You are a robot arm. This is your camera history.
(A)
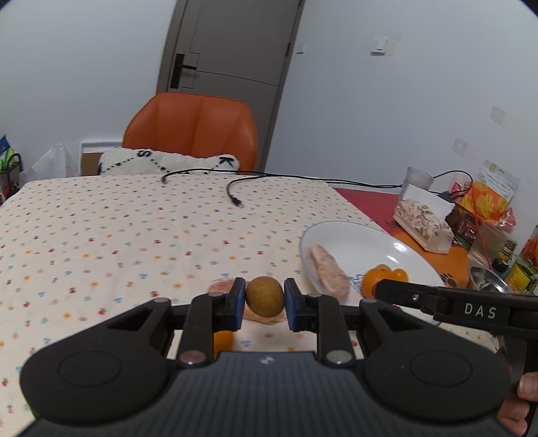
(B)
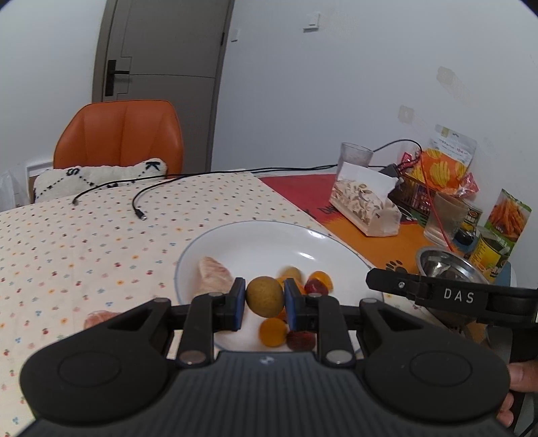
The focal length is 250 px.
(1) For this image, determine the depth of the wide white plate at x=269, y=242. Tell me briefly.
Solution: 312 millimeters or so.
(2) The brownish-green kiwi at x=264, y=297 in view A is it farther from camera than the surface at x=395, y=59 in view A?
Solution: No
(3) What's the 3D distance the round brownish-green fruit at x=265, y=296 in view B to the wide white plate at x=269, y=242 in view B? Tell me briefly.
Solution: Roughly 184 millimeters in a straight line.
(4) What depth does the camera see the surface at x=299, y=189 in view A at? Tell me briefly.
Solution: Maybe 538 millimeters.
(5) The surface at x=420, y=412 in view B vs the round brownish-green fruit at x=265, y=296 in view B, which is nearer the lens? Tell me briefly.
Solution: The surface at x=420, y=412 in view B is nearer the lens.
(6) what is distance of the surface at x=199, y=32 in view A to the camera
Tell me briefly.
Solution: About 1198 millimeters.
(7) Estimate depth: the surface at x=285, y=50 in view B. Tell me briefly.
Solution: The surface at x=285, y=50 in view B sits about 1020 millimeters away.
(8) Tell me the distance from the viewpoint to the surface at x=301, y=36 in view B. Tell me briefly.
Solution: 920 millimeters from the camera.
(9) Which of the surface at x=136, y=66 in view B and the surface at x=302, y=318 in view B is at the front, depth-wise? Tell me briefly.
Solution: Looks like the surface at x=302, y=318 in view B.
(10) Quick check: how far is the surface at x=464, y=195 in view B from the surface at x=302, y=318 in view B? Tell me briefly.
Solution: My estimate is 686 millimeters.
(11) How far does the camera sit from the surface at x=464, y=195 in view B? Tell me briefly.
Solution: 523 millimeters from the camera.
